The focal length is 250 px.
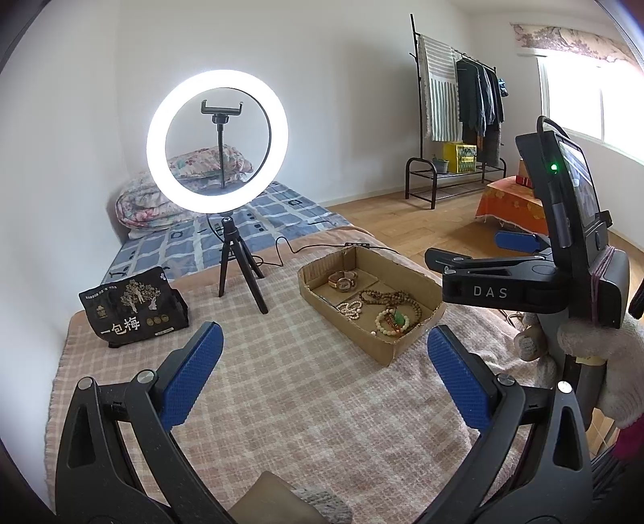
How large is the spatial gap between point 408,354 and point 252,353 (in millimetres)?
262

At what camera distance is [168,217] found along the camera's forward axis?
1.05 m

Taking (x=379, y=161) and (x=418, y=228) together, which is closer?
(x=418, y=228)

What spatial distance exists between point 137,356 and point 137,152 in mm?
1433

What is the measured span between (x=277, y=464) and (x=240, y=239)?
409 mm

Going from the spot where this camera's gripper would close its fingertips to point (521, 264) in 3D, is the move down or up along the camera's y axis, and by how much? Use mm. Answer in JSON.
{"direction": "up", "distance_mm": 28}

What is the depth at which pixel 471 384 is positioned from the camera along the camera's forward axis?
0.07 m

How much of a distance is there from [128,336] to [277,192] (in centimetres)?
116.0

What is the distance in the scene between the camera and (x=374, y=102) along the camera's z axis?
5.855 ft

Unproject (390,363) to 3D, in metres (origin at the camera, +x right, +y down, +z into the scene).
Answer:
(0.103, 0.165, 0.339)

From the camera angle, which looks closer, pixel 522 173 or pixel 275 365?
pixel 275 365

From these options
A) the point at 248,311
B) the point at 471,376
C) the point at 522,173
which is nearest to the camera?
the point at 471,376

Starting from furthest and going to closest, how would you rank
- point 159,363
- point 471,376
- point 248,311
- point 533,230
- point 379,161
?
point 379,161 > point 533,230 > point 248,311 > point 159,363 > point 471,376

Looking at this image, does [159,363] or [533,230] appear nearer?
[159,363]

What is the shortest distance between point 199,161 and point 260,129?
26.74 inches

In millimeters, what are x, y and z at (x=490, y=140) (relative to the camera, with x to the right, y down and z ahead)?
(1670, -1126, 1857)

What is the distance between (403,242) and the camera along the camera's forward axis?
1385 mm

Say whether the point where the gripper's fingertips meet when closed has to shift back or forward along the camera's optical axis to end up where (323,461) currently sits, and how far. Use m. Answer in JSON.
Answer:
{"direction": "forward", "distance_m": 0.095}

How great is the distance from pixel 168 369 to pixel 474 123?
8.064ft

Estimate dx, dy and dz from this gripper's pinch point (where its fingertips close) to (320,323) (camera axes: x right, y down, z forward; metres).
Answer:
(-0.004, 0.093, 0.320)

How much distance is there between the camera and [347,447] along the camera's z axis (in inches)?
9.49

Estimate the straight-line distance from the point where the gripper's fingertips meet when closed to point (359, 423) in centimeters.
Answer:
24.0

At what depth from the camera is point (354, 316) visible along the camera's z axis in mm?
453

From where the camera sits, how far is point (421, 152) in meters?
1.74

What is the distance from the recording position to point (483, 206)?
1.44 metres

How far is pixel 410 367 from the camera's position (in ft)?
1.12

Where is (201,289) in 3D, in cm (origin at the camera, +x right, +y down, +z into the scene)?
(-30.7, 9.0, 57.1)
